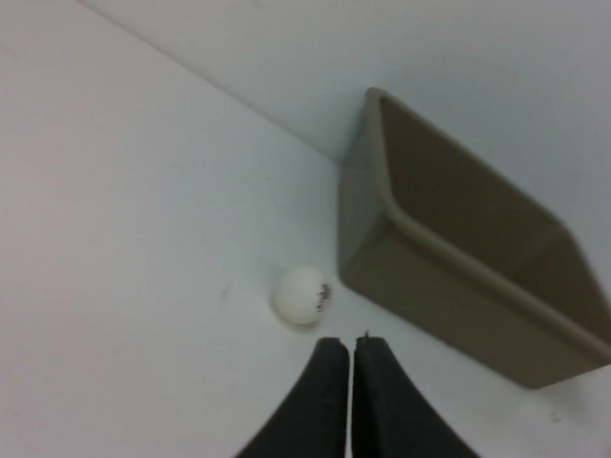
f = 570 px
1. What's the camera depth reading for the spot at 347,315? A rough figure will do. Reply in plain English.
Somewhere near 44 centimetres.
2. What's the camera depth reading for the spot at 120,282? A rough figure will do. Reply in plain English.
Somewhere near 33 centimetres.
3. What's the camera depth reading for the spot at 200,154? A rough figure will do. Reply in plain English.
Somewhere near 46 centimetres.
